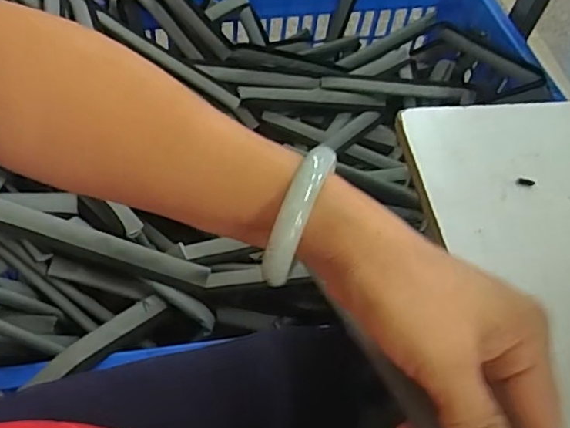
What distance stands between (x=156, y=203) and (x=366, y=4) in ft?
2.769

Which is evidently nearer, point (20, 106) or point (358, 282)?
point (358, 282)

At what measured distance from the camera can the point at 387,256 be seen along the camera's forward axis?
0.237 metres

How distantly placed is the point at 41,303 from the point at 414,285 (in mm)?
499

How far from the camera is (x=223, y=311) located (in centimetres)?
68.0

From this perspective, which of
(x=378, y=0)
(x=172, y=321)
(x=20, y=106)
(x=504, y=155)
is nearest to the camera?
(x=20, y=106)

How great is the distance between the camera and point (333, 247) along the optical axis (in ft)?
0.803

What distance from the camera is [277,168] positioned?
253 millimetres

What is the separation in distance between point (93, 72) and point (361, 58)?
0.841 metres

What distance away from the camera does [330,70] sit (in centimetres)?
99.6

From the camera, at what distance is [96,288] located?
2.072ft

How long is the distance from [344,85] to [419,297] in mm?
816

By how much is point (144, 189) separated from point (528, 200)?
0.880 ft

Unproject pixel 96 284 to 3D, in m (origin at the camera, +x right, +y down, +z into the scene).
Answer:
(-0.215, 0.081, 0.630)

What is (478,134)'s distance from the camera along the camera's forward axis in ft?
1.414

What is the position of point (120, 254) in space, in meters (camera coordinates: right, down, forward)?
(-0.184, 0.046, 0.618)

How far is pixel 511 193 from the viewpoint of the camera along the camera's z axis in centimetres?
40.7

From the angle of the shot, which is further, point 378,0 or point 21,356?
point 378,0

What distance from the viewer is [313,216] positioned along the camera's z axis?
247mm

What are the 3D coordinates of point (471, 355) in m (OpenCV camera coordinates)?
(0.071, 0.054, 0.227)

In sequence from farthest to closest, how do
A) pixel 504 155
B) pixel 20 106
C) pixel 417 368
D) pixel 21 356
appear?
pixel 21 356
pixel 504 155
pixel 20 106
pixel 417 368

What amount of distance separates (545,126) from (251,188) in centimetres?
28.4
